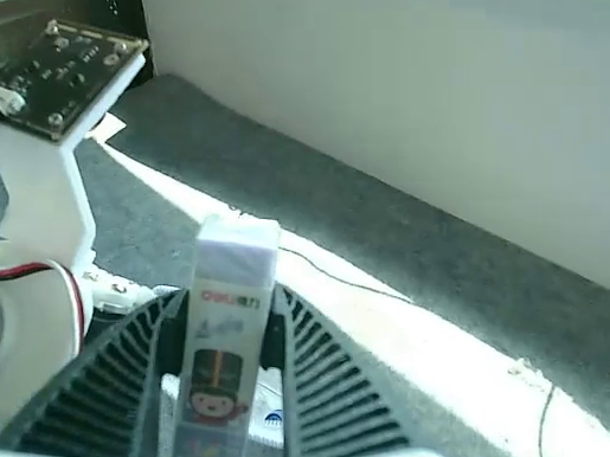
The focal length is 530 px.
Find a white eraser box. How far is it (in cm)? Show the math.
Pixel: (230, 272)
Endpoints: (183, 347), (260, 356)
Apparent span = sqrt((260 - 183)^2 + (356 - 347)^2) = 78 px
Physical span ≈ 1.7 cm
Distance from the camera = focal length * physical span / apparent span = 530 * 1.7 / 78 = 11.6 cm
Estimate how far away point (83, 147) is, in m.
0.665
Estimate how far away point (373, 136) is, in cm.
56.1
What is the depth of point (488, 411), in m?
0.386
